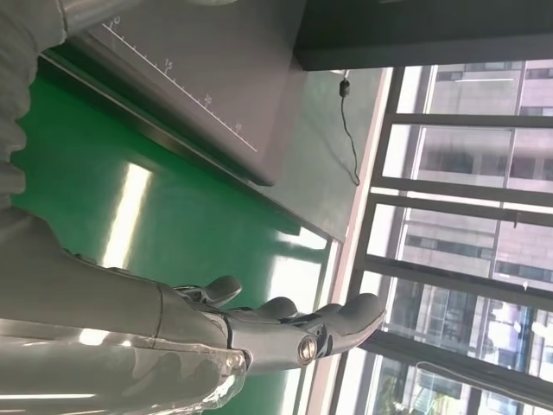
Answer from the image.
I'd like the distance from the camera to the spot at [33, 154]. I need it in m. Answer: 0.271 meters
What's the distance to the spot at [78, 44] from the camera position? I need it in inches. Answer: 9.0 inches
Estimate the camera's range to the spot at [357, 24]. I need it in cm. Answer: 38.9 centimeters
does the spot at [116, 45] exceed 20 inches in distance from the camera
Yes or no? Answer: no
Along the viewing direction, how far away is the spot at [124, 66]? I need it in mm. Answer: 251 millimeters
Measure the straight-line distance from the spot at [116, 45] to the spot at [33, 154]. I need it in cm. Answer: 10.4 centimeters
